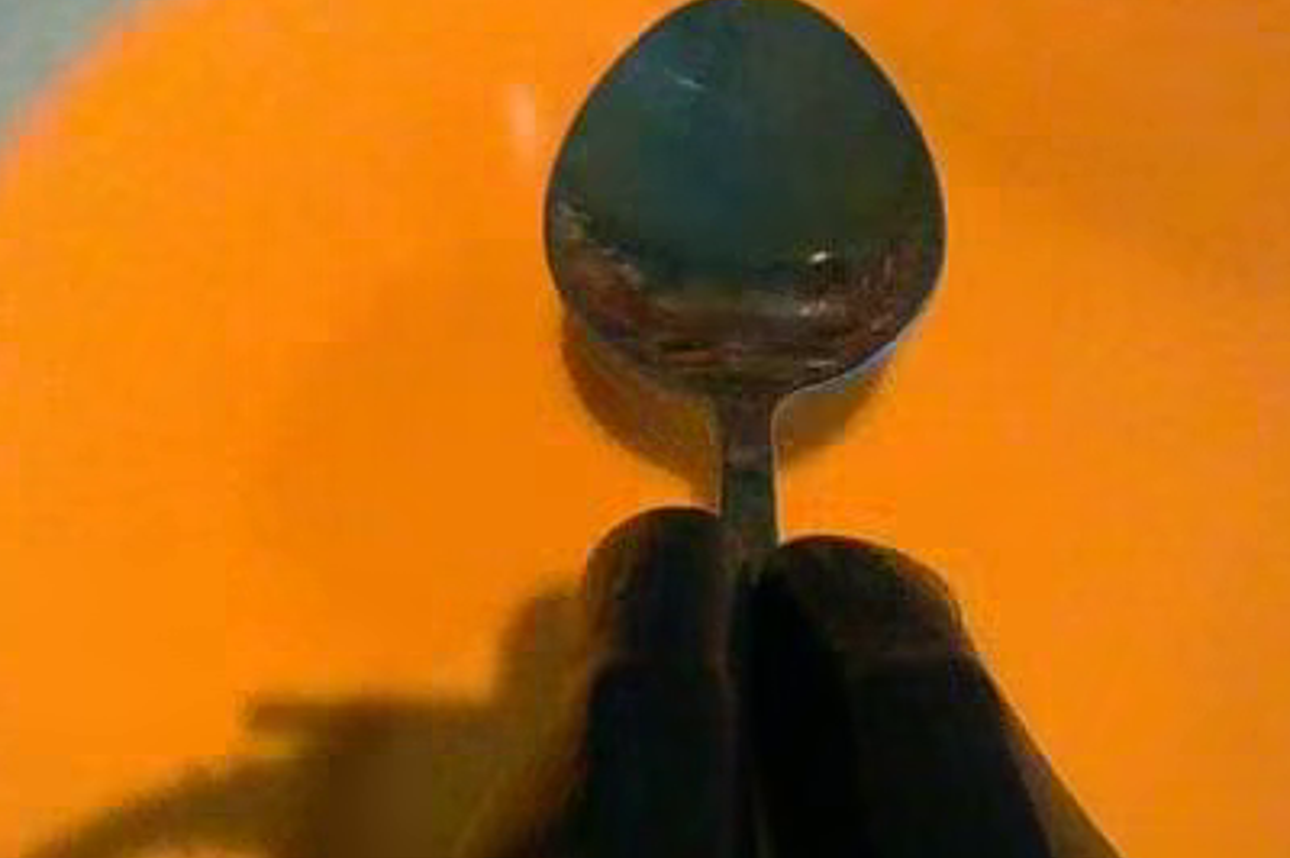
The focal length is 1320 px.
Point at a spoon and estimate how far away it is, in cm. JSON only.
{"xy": [743, 198], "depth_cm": 13.8}
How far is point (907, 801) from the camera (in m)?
0.067
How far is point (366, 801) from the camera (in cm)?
13.4
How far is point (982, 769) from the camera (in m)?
0.069
